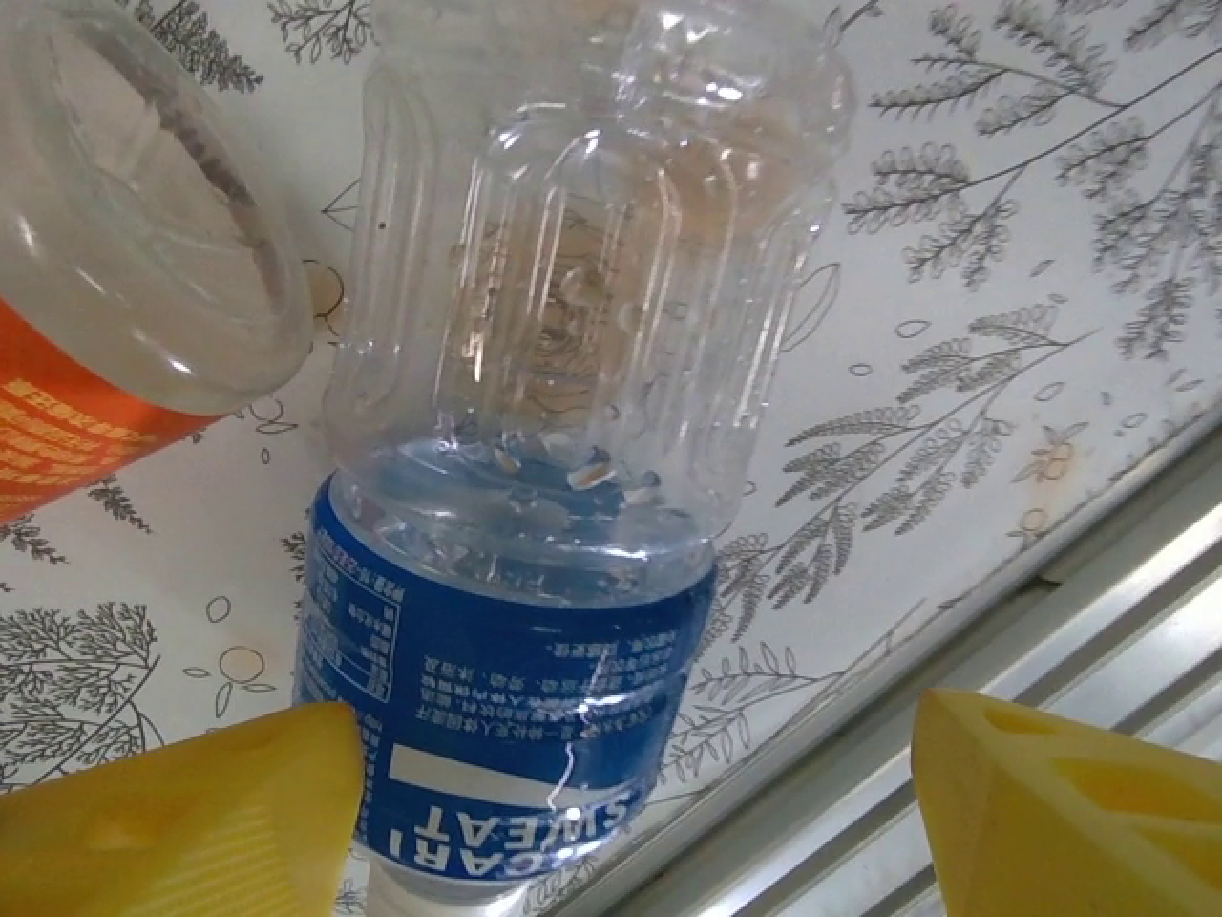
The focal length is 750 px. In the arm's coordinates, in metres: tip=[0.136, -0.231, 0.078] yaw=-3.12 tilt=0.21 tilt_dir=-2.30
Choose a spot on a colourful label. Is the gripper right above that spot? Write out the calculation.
Colourful label: pixel (516, 721)
Where the gripper would land: (625, 708)
Offset right in the picture ~ -0.014 m
Offset up in the picture ~ 0.001 m
Picture right, in the arm's axes = (cos(yaw), sin(yaw)) = (cos(-3.12), sin(-3.12)) = (-1.000, -0.022)
Picture up, in the arm's axes = (-sin(yaw), cos(yaw)) = (0.022, -1.000)
Move = offset right * picture right + offset up * picture up = -0.014 * (-1.000, -0.022) + 0.001 * (0.022, -1.000) = (0.014, -0.001) m
Goal = tip + move = (0.136, -0.231) + (0.014, -0.001) = (0.150, -0.232) m
Distance to move = sqrt(0.014**2 + (-0.001)**2) = 0.014 m
Lined up (within 0.02 m)? 0.014 < 0.02, so yes
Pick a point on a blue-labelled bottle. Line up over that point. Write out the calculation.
Blue-labelled bottle: pixel (596, 190)
Where the gripper would land: (625, 708)
Offset right in the picture ~ 0.005 m (as if seen from straight overhead; perspective puts the point's pixel left of the landing spot)
Offset up in the picture ~ 0.068 m
Picture right, in the arm's axes = (cos(yaw), sin(yaw)) = (cos(-3.12), sin(-3.12)) = (-1.000, -0.022)
Picture up, in the arm's axes = (-sin(yaw), cos(yaw)) = (0.022, -1.000)
Move = offset right * picture right + offset up * picture up = 0.005 * (-1.000, -0.022) + 0.068 * (0.022, -1.000) = (-0.004, -0.068) m
Goal = tip + move = (0.136, -0.231) + (-0.004, -0.068) = (0.132, -0.299) m
Distance to move = sqrt((-0.004)**2 + (-0.068)**2) = 0.068 m
Lined up before moving (within 0.02 m)? 0.068 >= 0.02, so no
